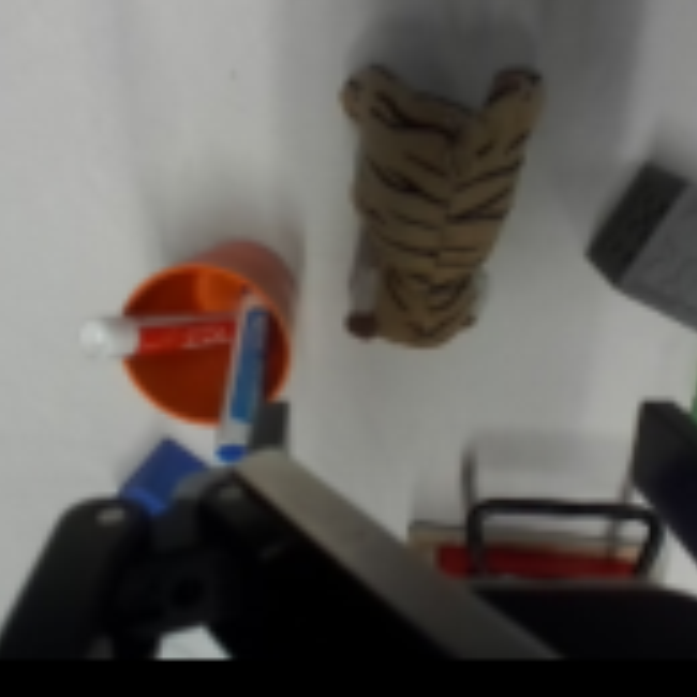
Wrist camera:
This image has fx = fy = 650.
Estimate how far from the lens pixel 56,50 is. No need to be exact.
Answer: 13 inches
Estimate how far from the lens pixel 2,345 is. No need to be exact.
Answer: 16 inches
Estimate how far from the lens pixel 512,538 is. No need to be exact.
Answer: 17 inches
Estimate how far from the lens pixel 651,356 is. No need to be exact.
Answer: 15 inches
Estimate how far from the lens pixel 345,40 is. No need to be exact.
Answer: 13 inches
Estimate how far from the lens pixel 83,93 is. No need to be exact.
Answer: 13 inches
